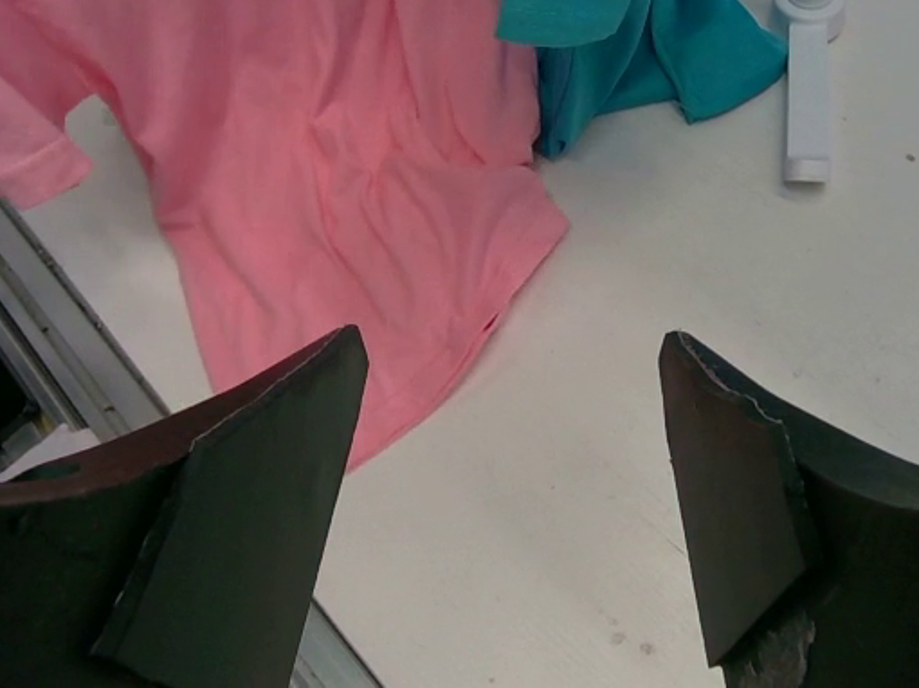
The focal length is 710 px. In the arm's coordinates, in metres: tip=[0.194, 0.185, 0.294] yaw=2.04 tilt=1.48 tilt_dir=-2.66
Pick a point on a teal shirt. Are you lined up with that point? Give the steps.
Teal shirt: at (595, 13)
Spot straight below the gripper: (583, 584)
Error right in the picture: about 0.022 m
Error up in the picture: about 0.204 m
Picture right, in the arm's axes = (cos(yaw), sin(yaw)) = (cos(2.04), sin(2.04)) = (-0.452, 0.892)
Picture up, in the arm's axes = (-sin(yaw), cos(yaw)) = (-0.892, -0.452)
Move = error right * picture right + error up * picture up = 0.022 * (-0.452, 0.892) + 0.204 * (-0.892, -0.452) = (-0.192, -0.073) m
Goal = tip + move = (0.194, 0.185) + (-0.192, -0.073) = (0.002, 0.112) m
Length of the move = sqrt((-0.192)^2 + (-0.073)^2) = 0.205 m
Lined up (within 0.02 m)? 0.205 >= 0.02, so no
